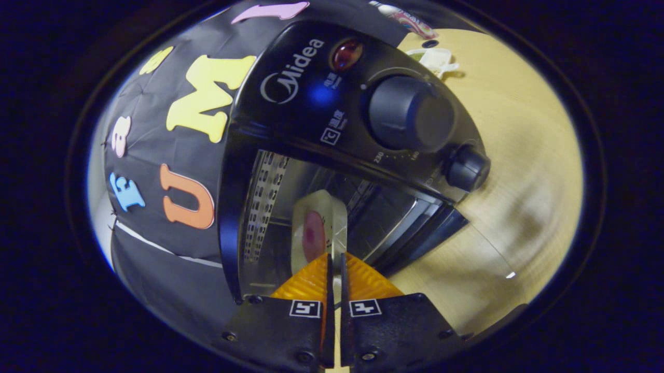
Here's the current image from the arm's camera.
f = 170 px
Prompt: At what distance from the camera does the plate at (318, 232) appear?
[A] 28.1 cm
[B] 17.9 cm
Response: B

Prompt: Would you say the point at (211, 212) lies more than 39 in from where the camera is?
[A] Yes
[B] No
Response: B

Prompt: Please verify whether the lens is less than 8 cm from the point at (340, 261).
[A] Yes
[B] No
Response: B

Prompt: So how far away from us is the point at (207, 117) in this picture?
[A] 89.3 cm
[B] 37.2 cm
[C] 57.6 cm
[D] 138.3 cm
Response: B

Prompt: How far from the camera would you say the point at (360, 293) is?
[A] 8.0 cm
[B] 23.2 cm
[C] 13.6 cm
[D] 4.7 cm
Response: A

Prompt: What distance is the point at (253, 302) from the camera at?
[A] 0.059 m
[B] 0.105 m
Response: A

